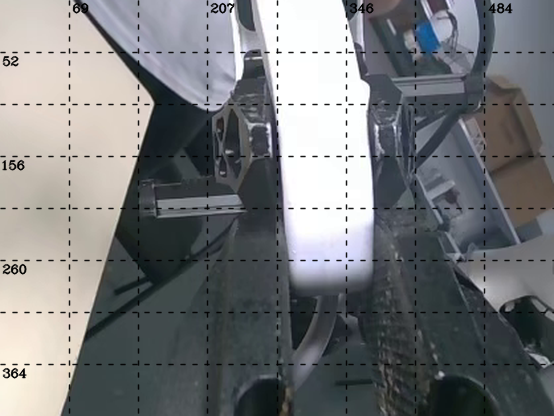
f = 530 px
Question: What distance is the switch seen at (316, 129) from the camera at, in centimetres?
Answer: 8.0 centimeters

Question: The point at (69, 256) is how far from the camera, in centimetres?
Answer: 40.1 centimeters

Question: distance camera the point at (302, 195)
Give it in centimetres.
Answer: 8.0 centimeters

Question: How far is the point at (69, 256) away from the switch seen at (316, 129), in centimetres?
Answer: 36.3 centimeters

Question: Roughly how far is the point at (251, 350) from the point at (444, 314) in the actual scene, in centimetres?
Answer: 2.5 centimeters

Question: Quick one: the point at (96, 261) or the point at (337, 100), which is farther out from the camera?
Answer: the point at (96, 261)

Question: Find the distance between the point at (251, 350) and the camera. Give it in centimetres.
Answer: 6.3 centimeters

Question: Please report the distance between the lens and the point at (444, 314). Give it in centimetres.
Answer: 6.8 centimeters

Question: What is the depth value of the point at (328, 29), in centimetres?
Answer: 8.7 centimeters

